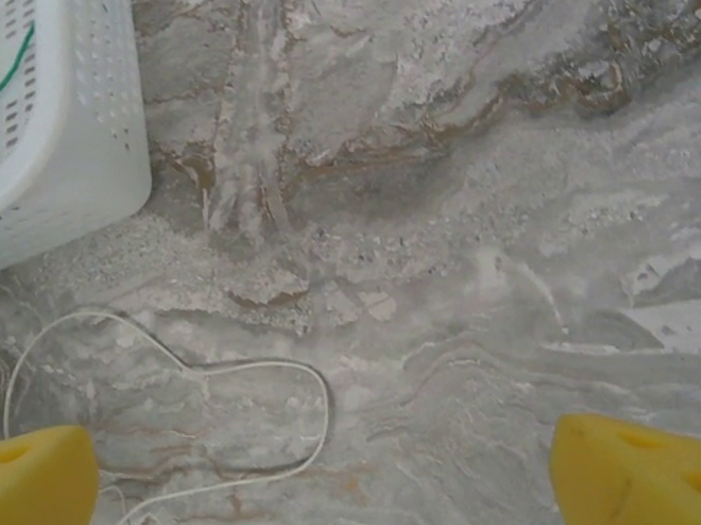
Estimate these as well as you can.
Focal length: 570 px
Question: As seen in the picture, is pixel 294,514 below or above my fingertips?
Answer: below

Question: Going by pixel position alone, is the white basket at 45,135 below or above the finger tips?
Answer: above

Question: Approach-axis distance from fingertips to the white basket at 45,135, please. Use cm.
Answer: about 10.9 centimetres

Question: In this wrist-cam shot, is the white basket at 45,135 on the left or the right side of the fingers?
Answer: left

